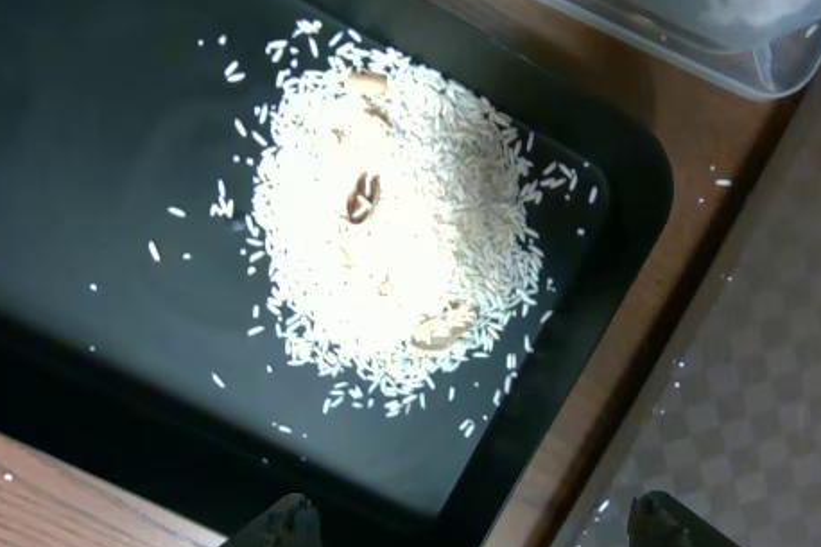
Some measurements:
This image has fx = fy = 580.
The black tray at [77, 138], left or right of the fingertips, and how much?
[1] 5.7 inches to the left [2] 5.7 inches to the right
1
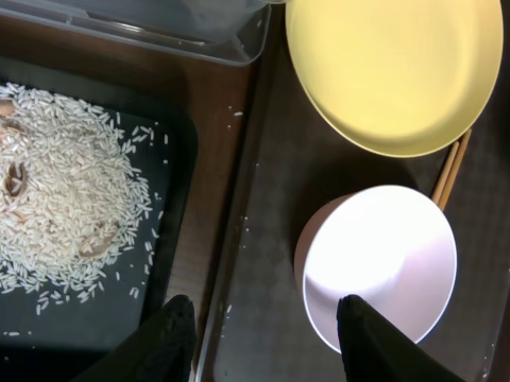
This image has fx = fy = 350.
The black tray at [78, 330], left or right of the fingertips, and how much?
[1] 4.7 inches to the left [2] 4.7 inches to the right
1
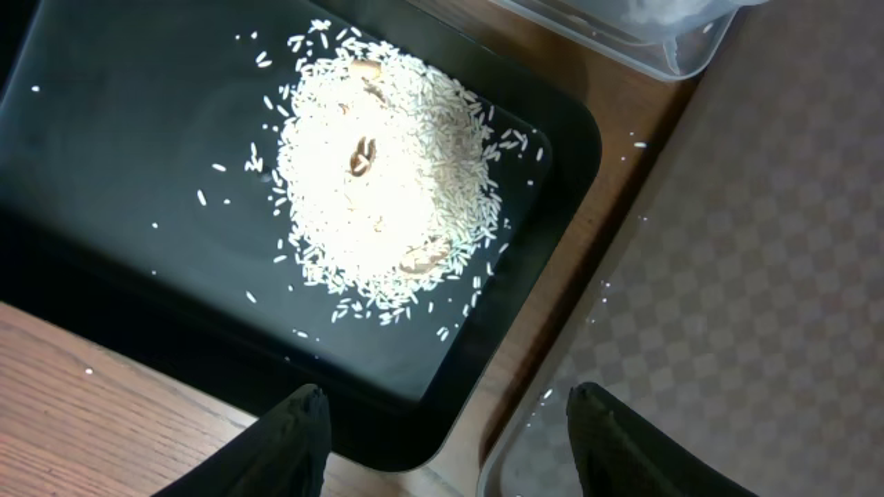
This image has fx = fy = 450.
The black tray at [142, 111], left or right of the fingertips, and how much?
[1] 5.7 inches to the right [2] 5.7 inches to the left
2
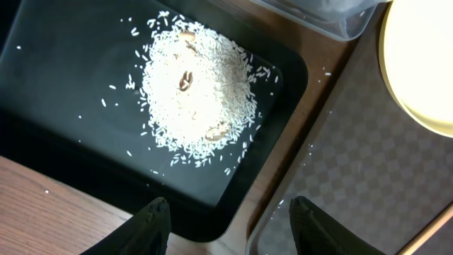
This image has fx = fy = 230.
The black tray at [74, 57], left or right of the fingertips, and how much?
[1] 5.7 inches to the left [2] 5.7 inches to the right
1
